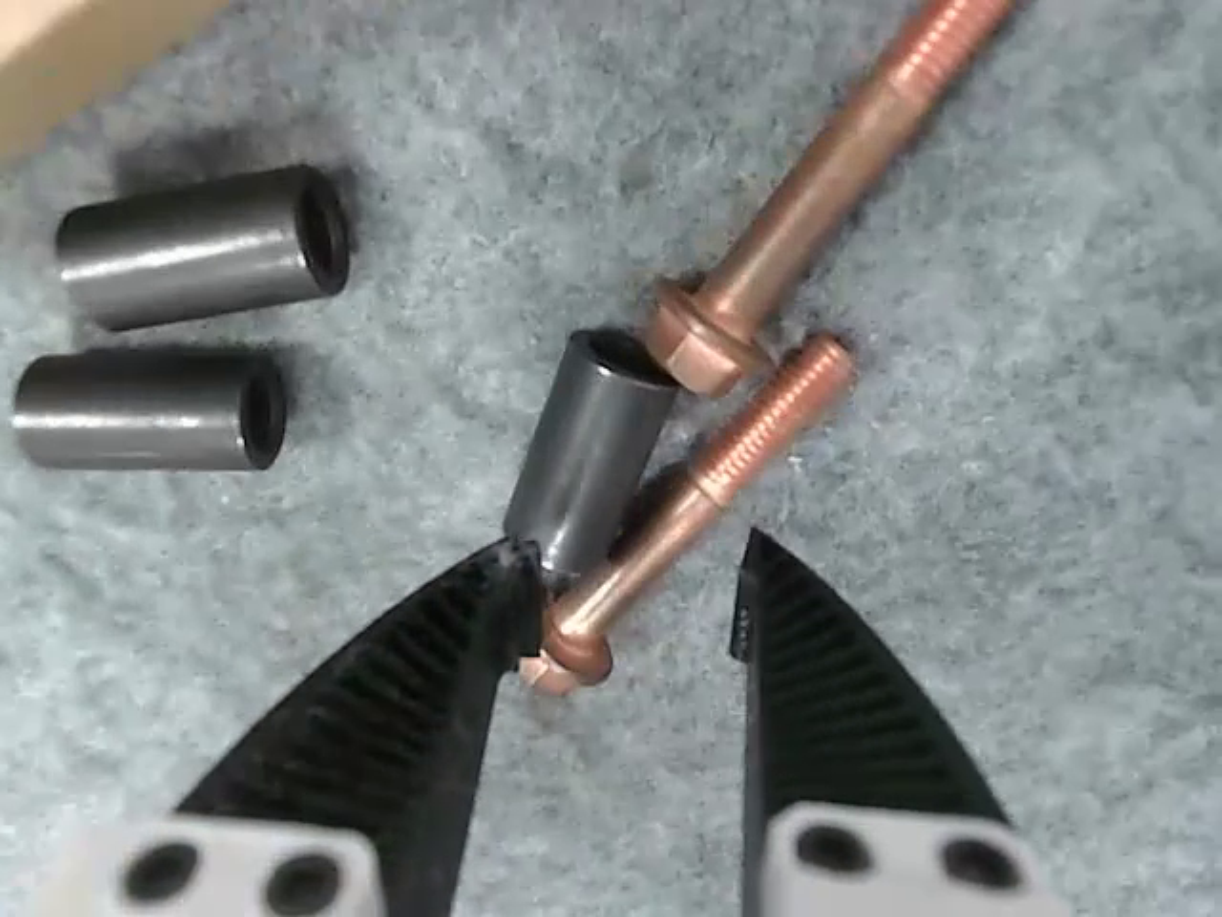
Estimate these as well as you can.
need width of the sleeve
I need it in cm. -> 1.8 cm.
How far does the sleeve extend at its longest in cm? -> 4.0 cm.
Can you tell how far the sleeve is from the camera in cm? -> 12.5 cm.
